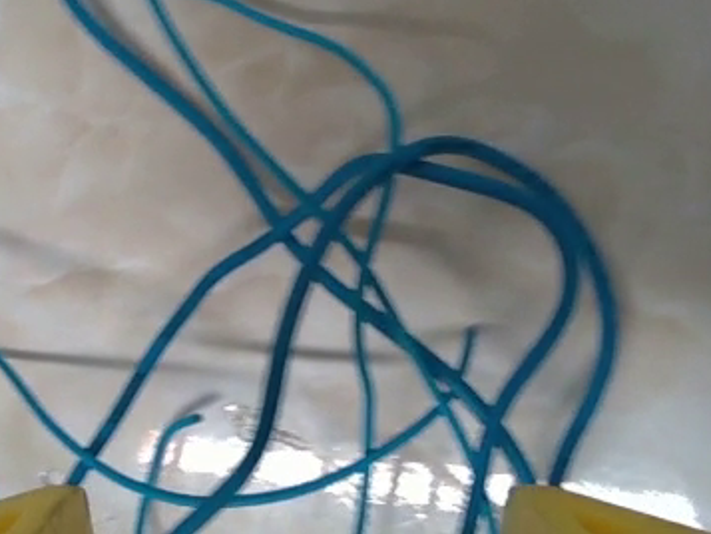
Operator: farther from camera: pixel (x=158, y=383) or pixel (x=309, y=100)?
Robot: I'd go with pixel (x=158, y=383).
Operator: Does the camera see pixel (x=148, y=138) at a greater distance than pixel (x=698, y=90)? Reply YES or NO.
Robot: YES.
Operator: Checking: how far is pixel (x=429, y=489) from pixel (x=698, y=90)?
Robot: Close to 8.2 cm.
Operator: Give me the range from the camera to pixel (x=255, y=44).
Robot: Somewhere near 13.8 cm.
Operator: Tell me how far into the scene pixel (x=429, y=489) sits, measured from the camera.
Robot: The camera is 14.7 cm from pixel (x=429, y=489).
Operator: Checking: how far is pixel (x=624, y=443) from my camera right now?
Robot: Roughly 13.6 cm.
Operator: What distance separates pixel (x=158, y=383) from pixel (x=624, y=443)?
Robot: About 8.8 cm apart.
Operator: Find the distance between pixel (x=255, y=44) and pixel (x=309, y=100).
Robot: It's about 1.4 cm.
